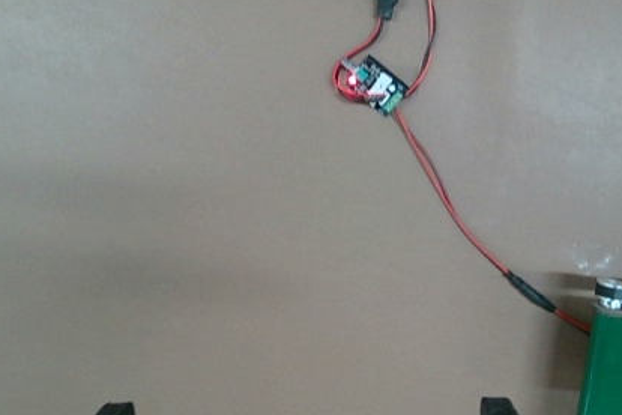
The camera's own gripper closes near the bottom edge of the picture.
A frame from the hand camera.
| fingers to the small circuit board at (371, 80) forward along the tool axis | 382 millimetres |
| Vertical end effector aim correction toward the small circuit board at (371, 80) (wrist cam) | up |
| left/right shift for the small circuit board at (371, 80) | right: 31 millimetres |
